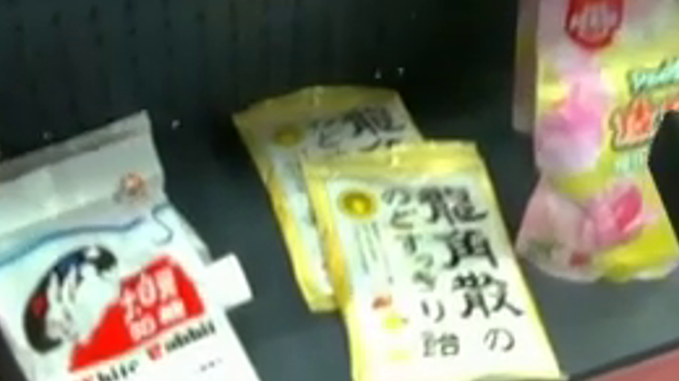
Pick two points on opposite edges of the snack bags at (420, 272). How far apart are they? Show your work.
True span: about 12.5 cm
Endpoints: (334, 291), (513, 252)
Span in pixels = sqrt((513 - 334)^2 + (291 - 252)^2) = 183 px
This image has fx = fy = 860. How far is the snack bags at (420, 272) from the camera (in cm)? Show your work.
Distance = focal length * true span / span in pixels = 860 * 12.5 / 183 = 58.7 cm
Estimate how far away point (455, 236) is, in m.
0.573
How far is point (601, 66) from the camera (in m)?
0.490
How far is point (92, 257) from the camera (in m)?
0.525
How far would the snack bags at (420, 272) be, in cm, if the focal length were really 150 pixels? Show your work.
Distance = focal length * true span / span in pixels = 150 * 12.5 / 183 = 10.2 cm
